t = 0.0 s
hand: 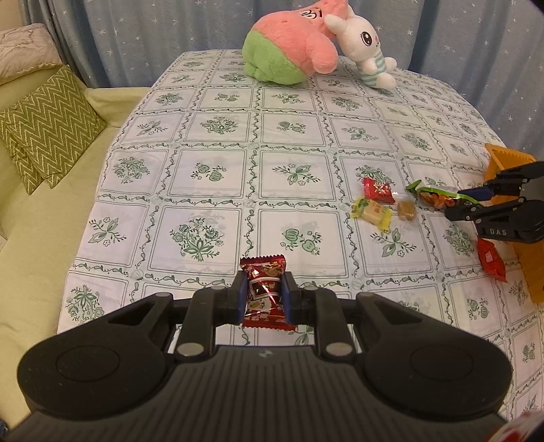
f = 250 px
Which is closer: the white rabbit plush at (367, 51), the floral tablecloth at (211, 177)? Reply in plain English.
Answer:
Looking at the white rabbit plush at (367, 51) and the floral tablecloth at (211, 177), the camera sits closer to the floral tablecloth.
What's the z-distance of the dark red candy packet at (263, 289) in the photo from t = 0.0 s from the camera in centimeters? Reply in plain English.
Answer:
The z-distance from the camera to the dark red candy packet at (263, 289) in the photo from t = 0.0 s is 14.6 centimetres.
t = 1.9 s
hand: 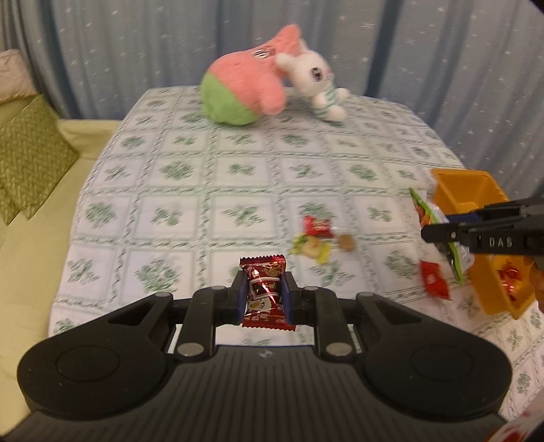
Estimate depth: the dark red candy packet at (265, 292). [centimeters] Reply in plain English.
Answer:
The estimated depth of the dark red candy packet at (265, 292) from the camera is 14.5 centimetres.
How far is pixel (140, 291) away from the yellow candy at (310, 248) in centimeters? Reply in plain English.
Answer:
The distance from pixel (140, 291) to the yellow candy at (310, 248) is 20.4 centimetres.
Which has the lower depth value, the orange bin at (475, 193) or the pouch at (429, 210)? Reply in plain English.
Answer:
Checking the orange bin at (475, 193) against the pouch at (429, 210), the one with less depth is the pouch.
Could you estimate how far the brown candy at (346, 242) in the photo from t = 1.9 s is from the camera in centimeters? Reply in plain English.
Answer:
Looking through the camera, the brown candy at (346, 242) in the photo from t = 1.9 s is about 30.9 centimetres away.
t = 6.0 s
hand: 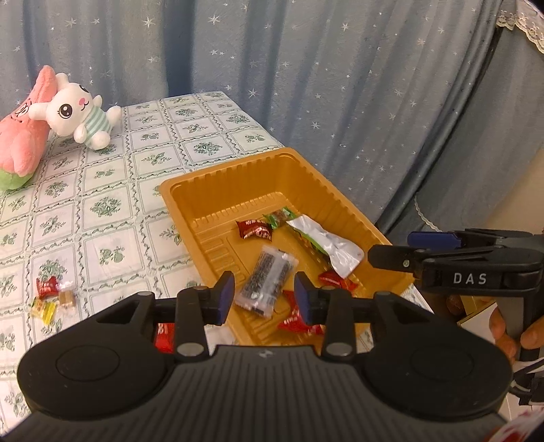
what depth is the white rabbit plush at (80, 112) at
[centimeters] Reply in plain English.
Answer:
In this image, the depth of the white rabbit plush at (80, 112) is roughly 35.4 centimetres.
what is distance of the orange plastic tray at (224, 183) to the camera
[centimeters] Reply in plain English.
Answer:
Seen from the camera, the orange plastic tray at (224, 183) lies at a depth of 35.0 centimetres.
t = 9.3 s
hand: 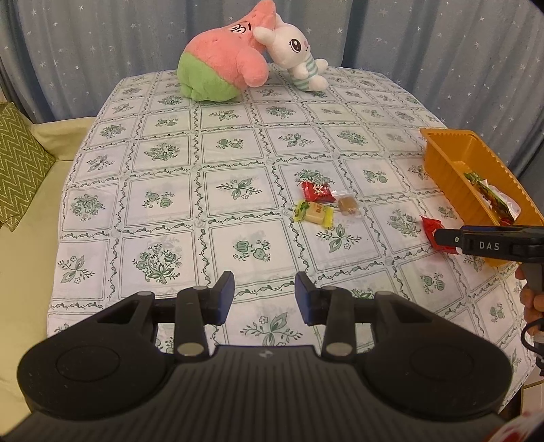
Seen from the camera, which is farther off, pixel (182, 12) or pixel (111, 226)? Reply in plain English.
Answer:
In this photo, of pixel (182, 12) and pixel (111, 226), the more distant one is pixel (182, 12).
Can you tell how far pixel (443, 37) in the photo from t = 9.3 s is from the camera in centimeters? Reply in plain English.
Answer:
Pixel (443, 37) in the photo from t = 9.3 s appears at a camera distance of 55.0 centimetres.
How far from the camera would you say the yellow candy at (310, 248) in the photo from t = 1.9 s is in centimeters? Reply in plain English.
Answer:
In camera coordinates, the yellow candy at (310, 248) in the photo from t = 1.9 s has a depth of 29.8 centimetres.
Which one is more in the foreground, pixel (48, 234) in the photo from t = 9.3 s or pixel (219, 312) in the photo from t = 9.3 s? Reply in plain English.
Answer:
Looking at pixel (48, 234) in the photo from t = 9.3 s and pixel (219, 312) in the photo from t = 9.3 s, what sits nearer the lens is pixel (219, 312) in the photo from t = 9.3 s.
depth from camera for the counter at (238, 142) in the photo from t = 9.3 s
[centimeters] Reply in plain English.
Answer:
The counter at (238, 142) in the photo from t = 9.3 s sits 36.6 centimetres from the camera.
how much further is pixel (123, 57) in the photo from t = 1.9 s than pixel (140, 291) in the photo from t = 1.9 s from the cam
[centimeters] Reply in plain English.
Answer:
How much farther pixel (123, 57) in the photo from t = 1.9 s is than pixel (140, 291) in the photo from t = 1.9 s from the camera: 45.6 centimetres.
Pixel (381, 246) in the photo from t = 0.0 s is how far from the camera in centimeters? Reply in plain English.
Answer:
The distance between the camera and pixel (381, 246) in the photo from t = 0.0 s comes out to 23.9 centimetres.
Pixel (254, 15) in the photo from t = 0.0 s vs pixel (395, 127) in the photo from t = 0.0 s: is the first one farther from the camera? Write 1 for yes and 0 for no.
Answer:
1
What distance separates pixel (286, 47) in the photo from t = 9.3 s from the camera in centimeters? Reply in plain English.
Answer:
Seen from the camera, pixel (286, 47) in the photo from t = 9.3 s lies at a depth of 39.8 centimetres.
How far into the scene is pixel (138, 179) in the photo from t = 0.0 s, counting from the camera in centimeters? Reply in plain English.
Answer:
Pixel (138, 179) in the photo from t = 0.0 s appears at a camera distance of 27.8 centimetres.
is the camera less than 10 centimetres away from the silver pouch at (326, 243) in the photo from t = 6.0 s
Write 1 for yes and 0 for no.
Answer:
0
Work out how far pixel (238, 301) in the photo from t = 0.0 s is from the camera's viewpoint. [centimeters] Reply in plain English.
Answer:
The distance from the camera to pixel (238, 301) in the photo from t = 0.0 s is 9.9 centimetres.
